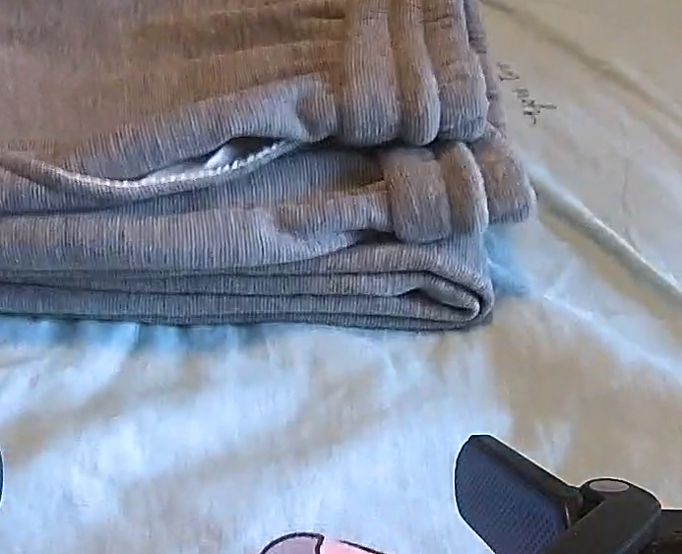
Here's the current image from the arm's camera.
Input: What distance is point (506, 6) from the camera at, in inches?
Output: It's roughly 20.1 inches from the lens.
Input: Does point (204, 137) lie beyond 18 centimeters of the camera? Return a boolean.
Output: true
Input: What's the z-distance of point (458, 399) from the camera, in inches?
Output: That's 9.4 inches.
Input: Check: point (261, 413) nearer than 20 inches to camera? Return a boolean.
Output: true
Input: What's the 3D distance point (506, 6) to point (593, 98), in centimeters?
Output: Around 13.4 centimeters.
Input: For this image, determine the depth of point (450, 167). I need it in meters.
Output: It's about 0.241 meters away.
